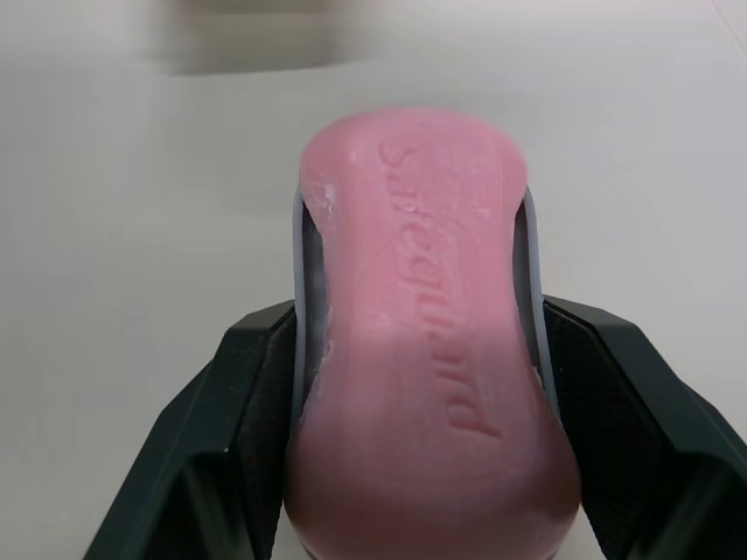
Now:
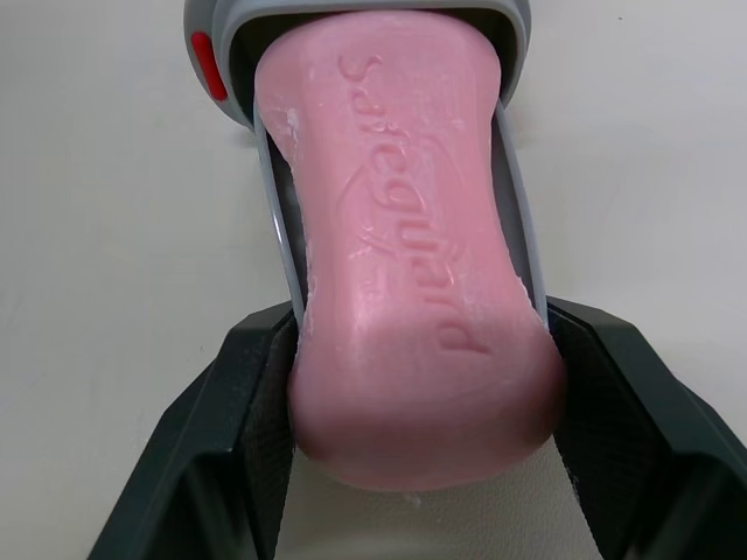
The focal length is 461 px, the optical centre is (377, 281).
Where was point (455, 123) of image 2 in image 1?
moved
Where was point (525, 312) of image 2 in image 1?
moved
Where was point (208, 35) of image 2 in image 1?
moved
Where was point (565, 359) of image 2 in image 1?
on the gripper
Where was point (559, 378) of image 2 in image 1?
on the gripper
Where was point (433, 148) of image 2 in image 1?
moved
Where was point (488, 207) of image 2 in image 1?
moved
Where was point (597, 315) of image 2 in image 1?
on the gripper
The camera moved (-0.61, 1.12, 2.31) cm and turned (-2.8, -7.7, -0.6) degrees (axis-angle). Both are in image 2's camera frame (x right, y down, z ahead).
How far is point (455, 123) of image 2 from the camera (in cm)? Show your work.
In image 1: it moved, so can't triangulate
Depth ≈ 8.0 cm
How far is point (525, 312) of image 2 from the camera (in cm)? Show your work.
In image 1: it moved, so can't triangulate
Depth ≈ 7.3 cm
